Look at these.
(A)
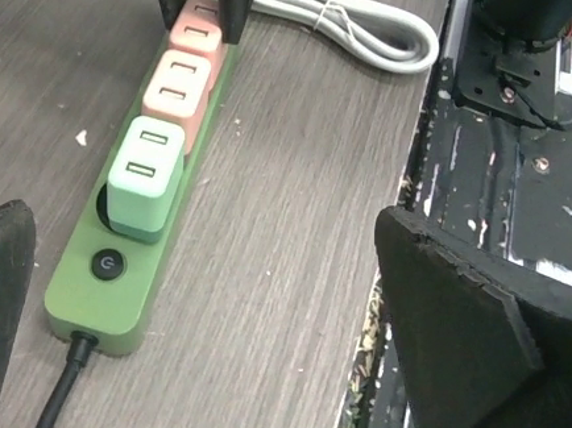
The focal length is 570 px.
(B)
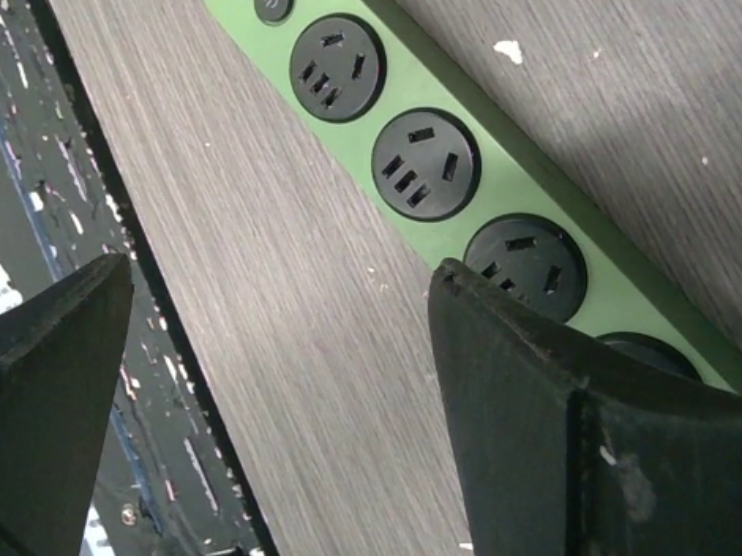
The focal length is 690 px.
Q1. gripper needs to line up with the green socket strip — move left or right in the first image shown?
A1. Left.

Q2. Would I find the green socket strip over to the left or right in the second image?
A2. Right.

